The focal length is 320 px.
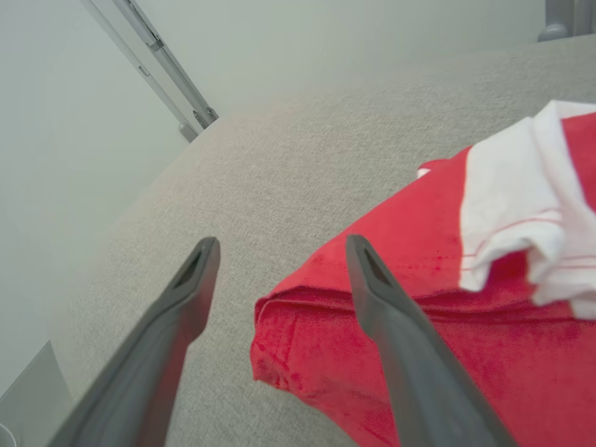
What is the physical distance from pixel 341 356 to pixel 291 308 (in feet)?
0.107

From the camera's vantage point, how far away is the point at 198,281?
85mm

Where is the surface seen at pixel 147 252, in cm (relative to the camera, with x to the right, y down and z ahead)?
(-17.4, 3.4, 35.3)

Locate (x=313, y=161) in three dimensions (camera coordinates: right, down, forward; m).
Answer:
(0.015, -0.059, 0.300)

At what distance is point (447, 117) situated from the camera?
25.5 centimetres

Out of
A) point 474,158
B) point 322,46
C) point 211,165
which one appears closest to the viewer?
point 474,158

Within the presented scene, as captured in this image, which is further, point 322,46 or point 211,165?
point 322,46

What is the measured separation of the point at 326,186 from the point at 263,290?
10.0 cm

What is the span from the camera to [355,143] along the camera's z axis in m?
0.287

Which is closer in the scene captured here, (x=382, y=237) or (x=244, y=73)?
(x=382, y=237)

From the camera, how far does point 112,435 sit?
50 millimetres

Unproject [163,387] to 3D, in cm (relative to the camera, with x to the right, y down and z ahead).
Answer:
(-2.8, 3.4, 6.4)

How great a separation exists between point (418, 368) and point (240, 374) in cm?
15.8

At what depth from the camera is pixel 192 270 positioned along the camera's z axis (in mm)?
91

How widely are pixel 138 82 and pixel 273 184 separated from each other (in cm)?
93.7

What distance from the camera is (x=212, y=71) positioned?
0.988 metres

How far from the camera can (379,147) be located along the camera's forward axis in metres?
0.268

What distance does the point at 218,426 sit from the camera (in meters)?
0.184

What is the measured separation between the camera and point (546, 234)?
0.089 m

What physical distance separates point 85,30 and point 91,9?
0.216ft

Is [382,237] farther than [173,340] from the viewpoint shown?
Yes

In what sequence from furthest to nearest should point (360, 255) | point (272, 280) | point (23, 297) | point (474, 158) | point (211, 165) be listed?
1. point (23, 297)
2. point (211, 165)
3. point (272, 280)
4. point (474, 158)
5. point (360, 255)

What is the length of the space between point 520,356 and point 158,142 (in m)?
1.158
